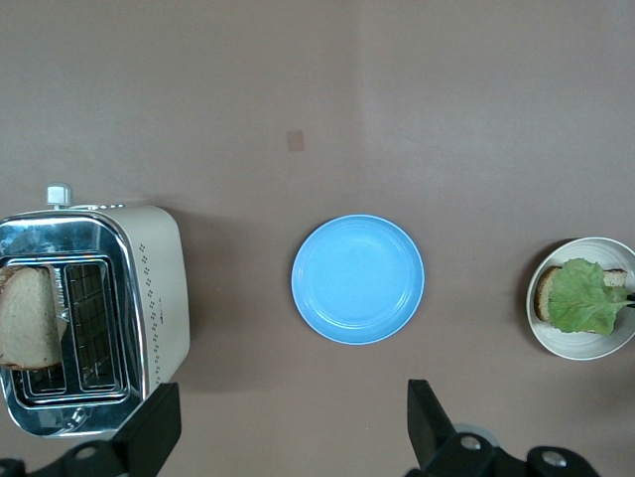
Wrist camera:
Prompt: If this photo were mirrored horizontally, on which side of the gripper would the toaster appear, left or right?
1. right
2. left
Response: 1. right

Prompt: In the camera's view, would moving the gripper a little to the right bring it sideways nearer to the toaster?
1. yes
2. no
Response: 2. no

